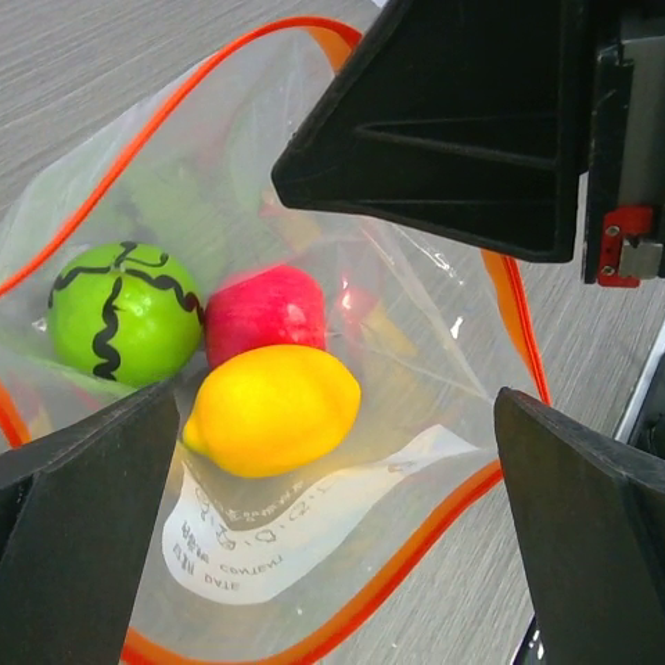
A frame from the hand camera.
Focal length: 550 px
* **hand lateral shift for the bag at (266, 568):** Left by 4 cm
* **hand lateral shift for the yellow toy fruit:** Left by 3 cm
* **fingertip advance needed to reach the yellow toy fruit:** 5 cm
